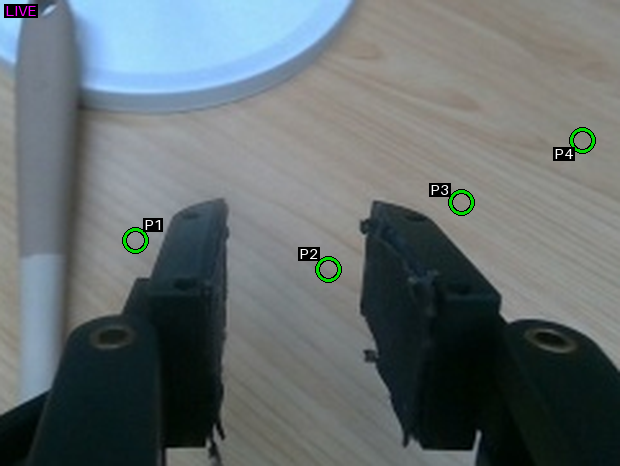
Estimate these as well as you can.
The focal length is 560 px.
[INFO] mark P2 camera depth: 214 millimeters
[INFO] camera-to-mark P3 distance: 238 millimeters
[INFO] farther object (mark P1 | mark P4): Mark P4
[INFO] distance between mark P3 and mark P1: 133 millimeters
